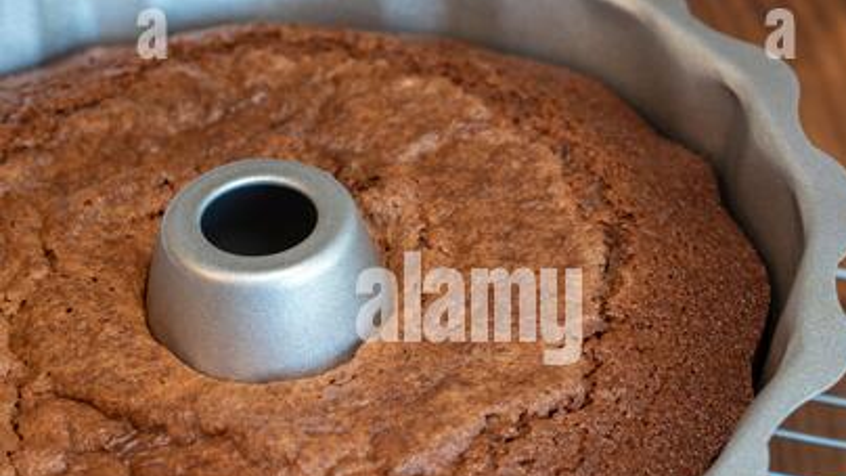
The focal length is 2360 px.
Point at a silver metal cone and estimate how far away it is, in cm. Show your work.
Location: (260, 271)
Edge pixels: (183, 359), (338, 183)
Size in pixels = sqrt((338 - 183)^2 + (359 - 183)^2) = 235 px
Actual size ≈ 6.2 cm
Depth = focal length * actual size / size in pixels = 2360 * 6.2 / 235 = 62.3 cm
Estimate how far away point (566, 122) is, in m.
0.689
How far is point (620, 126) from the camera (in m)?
0.700
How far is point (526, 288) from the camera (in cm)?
64.1
